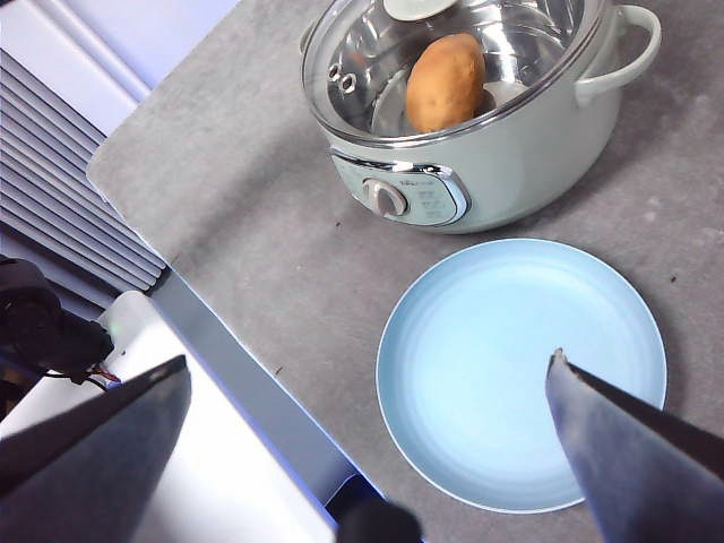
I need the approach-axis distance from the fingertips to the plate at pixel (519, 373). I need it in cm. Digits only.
20.8

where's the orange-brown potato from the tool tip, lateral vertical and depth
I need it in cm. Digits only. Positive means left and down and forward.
-5.9, -6.5, +32.3

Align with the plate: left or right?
right

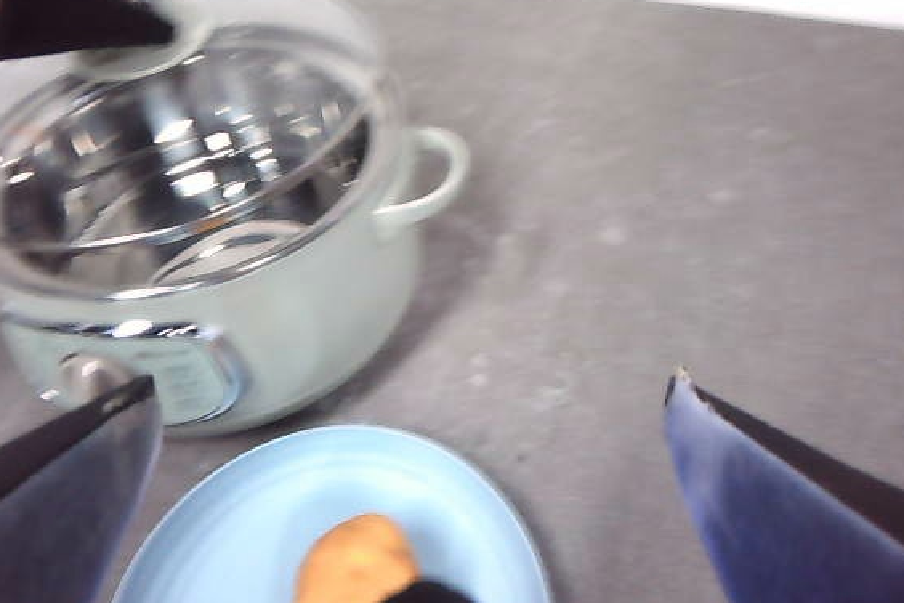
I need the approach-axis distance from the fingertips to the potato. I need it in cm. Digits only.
11.6

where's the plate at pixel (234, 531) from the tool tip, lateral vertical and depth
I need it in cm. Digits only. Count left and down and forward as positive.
+9.2, +19.3, +17.9

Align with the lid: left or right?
left

